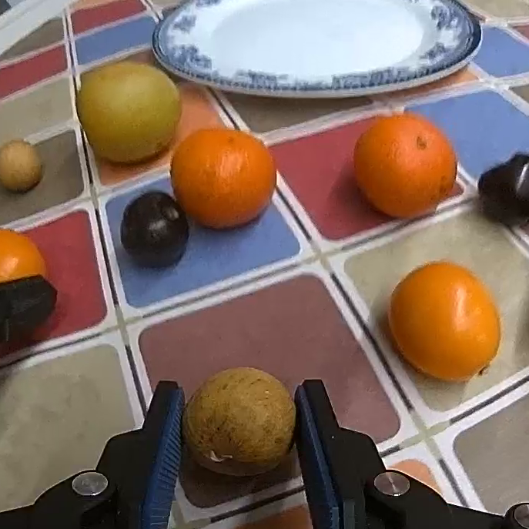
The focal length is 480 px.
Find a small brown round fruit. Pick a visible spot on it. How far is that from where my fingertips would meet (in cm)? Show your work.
Where the fingertips would meet: pixel (243, 398), depth ≈ 12.9 cm
Small brown round fruit: pixel (240, 419), depth ≈ 10.5 cm
Ahead = object depth − fingertip depth = 10.5 − 12.9 = -2.4 cm
Right of the fingertips ≈ -0.1 cm
Down from the fingertips ≈ -0.2 cm
Total distance = √(ahead² + right² + down²) = √((-2.4)² + (-0.1)² + (-0.2)²) = 2.4 cm
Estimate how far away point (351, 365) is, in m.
0.15
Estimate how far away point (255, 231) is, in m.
0.19
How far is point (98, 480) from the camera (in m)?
0.08
